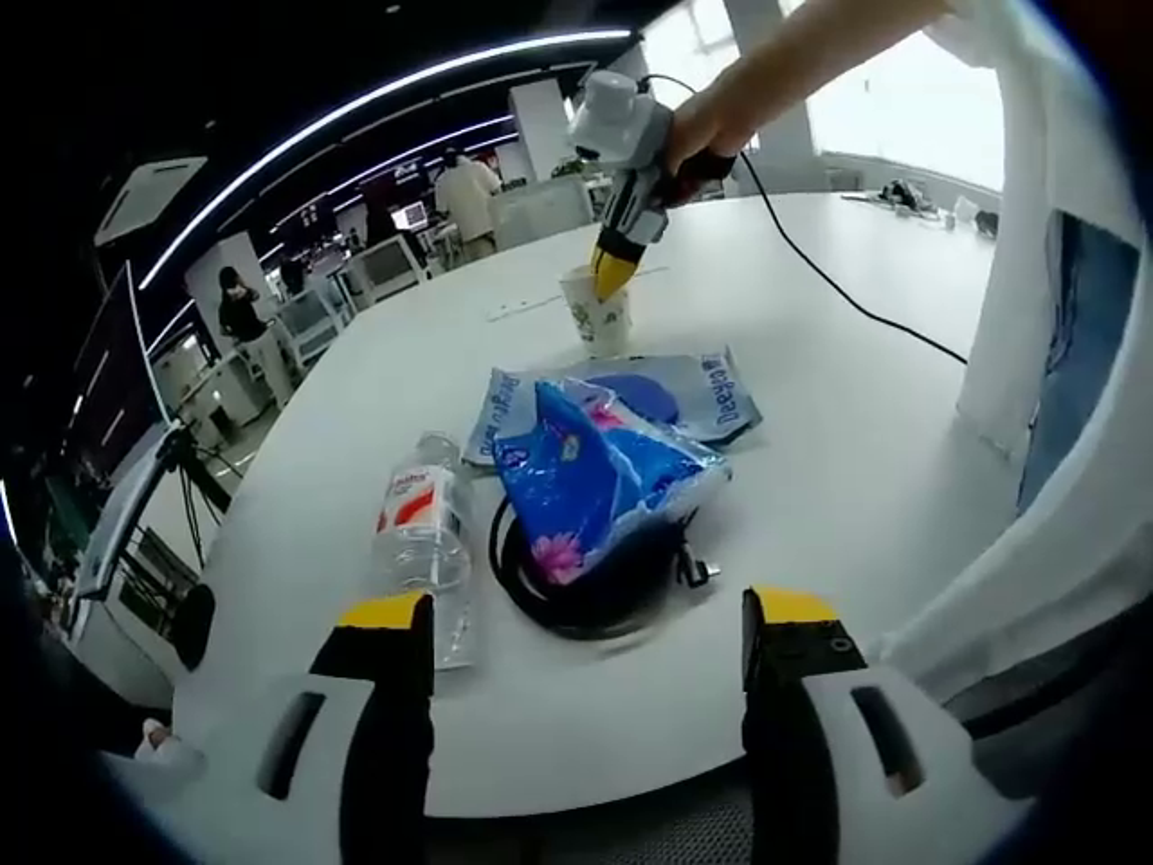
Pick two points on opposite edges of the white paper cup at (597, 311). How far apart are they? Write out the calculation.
Real size ≈ 5.4 cm
Endpoints: (574, 319), (627, 301)
Apparent size = √((627 - 574)² + (319 - 301)²) = 56 px
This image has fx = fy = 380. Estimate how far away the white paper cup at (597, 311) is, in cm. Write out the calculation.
Depth = focal length × real size / apparent size = 380 × 5.4 / 56 = 36.6 cm
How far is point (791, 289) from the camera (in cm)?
41.8
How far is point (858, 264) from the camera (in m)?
0.459
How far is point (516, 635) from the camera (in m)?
0.180
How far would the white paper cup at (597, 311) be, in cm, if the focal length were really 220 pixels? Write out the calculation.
Depth = focal length × real size / apparent size = 220 × 5.4 / 56 = 21.2 cm
